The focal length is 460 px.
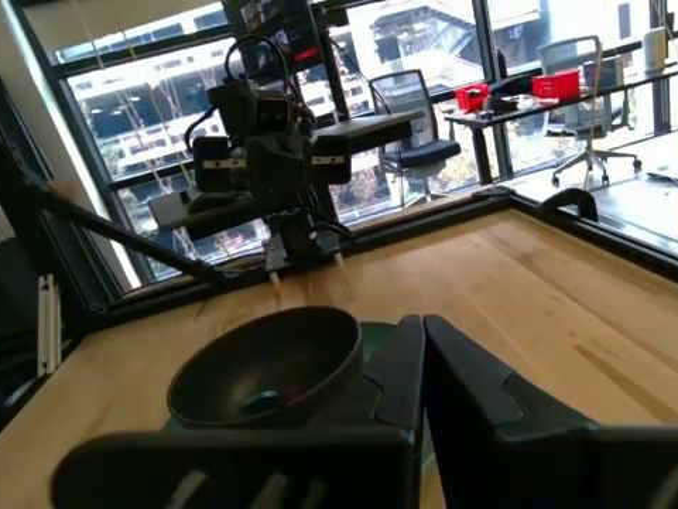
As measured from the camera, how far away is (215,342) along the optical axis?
41.1 cm

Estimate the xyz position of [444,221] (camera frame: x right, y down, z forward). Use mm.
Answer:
(183, -57, 782)

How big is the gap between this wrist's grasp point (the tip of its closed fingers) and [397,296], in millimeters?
480

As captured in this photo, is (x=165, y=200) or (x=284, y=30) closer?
(x=284, y=30)

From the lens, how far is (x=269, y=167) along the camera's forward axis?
0.536 metres

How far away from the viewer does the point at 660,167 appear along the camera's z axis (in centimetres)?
330.5

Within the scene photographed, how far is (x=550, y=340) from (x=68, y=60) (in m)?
3.927

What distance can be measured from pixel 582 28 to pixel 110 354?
4.316 metres

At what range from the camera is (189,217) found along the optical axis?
45.83 inches

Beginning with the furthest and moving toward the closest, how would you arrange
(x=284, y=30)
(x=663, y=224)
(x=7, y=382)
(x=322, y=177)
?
(x=663, y=224), (x=284, y=30), (x=7, y=382), (x=322, y=177)

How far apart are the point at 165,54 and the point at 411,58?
1.857m

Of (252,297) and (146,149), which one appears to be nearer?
(252,297)

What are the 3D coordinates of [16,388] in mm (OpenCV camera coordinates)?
(-434, 181, 660)

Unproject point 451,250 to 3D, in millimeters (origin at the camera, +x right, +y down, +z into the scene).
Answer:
(169, -5, 676)

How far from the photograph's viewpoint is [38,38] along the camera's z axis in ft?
10.904

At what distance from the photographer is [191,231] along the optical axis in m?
1.150

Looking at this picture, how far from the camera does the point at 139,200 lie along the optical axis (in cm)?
373.8

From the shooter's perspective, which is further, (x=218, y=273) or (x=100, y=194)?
(x=100, y=194)

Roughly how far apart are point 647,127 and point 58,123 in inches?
186.22

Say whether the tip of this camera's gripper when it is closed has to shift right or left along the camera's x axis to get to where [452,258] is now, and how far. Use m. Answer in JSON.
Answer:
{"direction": "right", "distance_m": 0.143}

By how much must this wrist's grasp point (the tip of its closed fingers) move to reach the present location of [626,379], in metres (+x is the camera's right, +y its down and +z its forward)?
(0.203, 0.079, 0.229)

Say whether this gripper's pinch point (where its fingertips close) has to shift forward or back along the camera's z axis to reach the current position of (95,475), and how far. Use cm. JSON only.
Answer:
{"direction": "back", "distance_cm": 6.9}

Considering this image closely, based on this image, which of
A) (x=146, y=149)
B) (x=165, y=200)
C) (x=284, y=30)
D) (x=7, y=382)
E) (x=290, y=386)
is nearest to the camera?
(x=290, y=386)

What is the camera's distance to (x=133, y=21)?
3.339m

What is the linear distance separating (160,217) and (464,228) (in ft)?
2.752

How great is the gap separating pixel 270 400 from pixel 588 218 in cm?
53.6

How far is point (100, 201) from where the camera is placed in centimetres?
360.6
